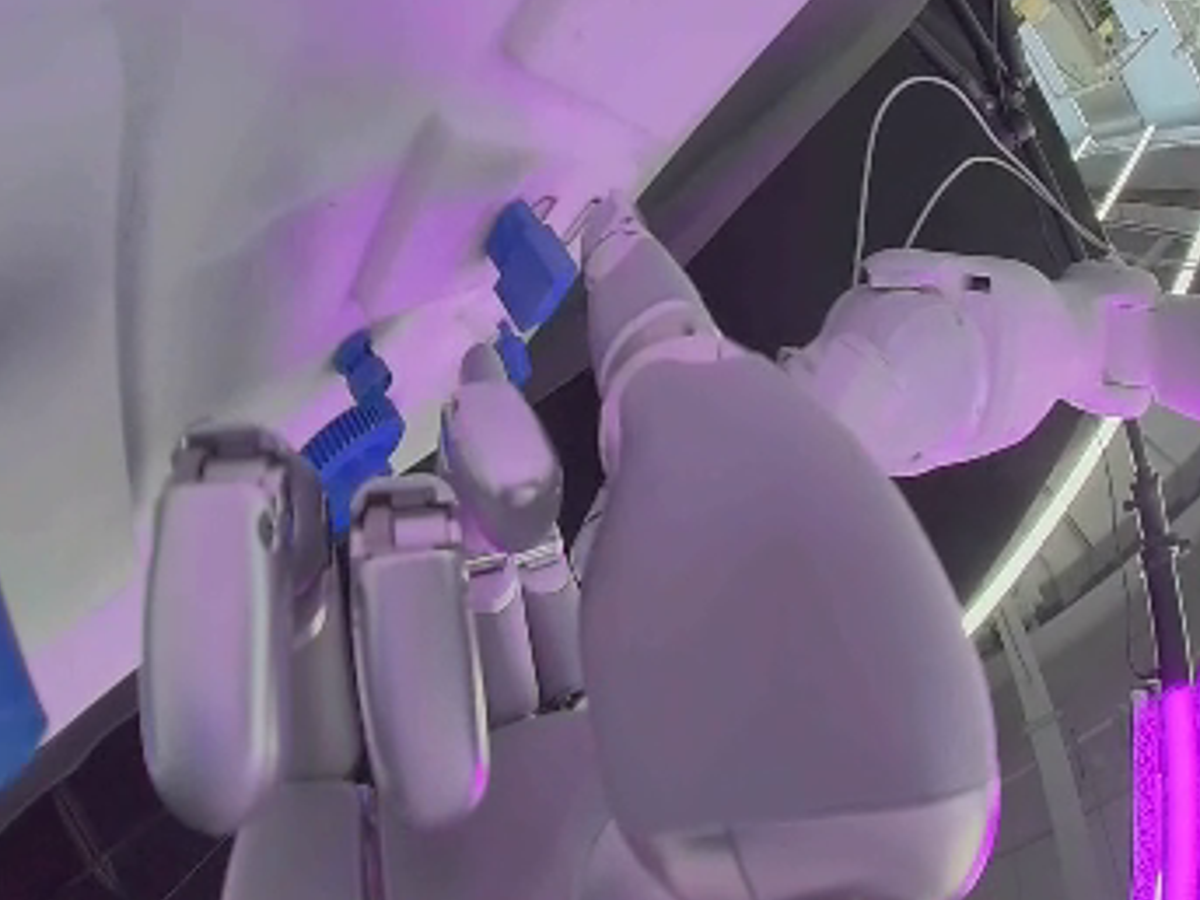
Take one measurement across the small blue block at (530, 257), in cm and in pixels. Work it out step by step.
True size: about 2.1 cm
Edges: (498, 291), (552, 236)
Size in the image = sqrt((552 - 498)^2 + (291 - 236)^2) = 77 px
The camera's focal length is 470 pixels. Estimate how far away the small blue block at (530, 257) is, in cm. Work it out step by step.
Depth = focal length * true size / size in the image = 470 * 2.1 / 77 = 12.8 cm
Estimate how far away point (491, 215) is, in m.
0.131
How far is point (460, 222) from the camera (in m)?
0.121
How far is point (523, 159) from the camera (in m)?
0.123
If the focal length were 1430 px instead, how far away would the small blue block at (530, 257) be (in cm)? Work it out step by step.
Depth = focal length * true size / size in the image = 1430 * 2.1 / 77 = 39.0 cm
